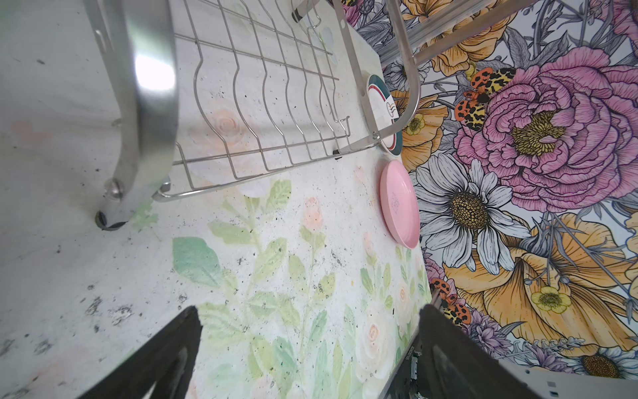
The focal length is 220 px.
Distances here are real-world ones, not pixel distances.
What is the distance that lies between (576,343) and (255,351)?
0.765 meters

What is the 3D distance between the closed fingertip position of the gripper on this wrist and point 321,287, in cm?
21.6

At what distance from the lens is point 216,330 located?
0.191 meters

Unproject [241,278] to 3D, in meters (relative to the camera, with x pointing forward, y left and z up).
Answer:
(0.217, 0.069, -0.077)

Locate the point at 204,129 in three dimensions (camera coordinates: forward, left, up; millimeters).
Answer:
(217, 104, 58)

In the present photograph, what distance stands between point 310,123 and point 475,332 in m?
0.736

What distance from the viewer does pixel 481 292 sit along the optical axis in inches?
24.94

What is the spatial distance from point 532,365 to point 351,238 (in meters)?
0.637

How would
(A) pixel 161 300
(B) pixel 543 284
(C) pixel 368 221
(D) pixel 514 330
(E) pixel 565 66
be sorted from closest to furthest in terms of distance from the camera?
(A) pixel 161 300
(C) pixel 368 221
(E) pixel 565 66
(B) pixel 543 284
(D) pixel 514 330

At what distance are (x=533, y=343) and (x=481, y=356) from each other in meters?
0.781

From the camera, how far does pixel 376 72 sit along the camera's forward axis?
654mm

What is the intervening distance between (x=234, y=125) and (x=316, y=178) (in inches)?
5.44

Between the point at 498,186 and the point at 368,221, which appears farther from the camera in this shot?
the point at 498,186

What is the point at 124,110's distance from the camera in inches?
2.50

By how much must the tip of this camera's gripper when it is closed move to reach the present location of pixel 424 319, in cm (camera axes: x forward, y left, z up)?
(0.0, -4.8, 0.0)

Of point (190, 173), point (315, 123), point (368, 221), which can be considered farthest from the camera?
point (368, 221)

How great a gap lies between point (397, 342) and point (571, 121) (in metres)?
0.607

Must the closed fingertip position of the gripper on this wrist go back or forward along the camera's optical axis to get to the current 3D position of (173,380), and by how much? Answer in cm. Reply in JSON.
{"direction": "back", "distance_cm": 1.7}

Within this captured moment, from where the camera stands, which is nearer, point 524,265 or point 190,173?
point 190,173

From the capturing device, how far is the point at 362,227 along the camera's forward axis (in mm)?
415

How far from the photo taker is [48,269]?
0.129 metres

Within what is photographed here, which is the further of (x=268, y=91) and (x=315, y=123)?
(x=315, y=123)

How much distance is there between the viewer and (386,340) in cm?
40.2

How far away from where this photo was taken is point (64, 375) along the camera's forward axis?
0.126 m

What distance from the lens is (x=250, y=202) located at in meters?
0.241

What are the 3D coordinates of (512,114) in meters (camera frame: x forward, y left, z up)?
(0.576, -0.516, 0.189)

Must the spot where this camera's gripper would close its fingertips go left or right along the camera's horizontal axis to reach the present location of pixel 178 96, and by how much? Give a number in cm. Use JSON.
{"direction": "left", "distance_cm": 4.0}
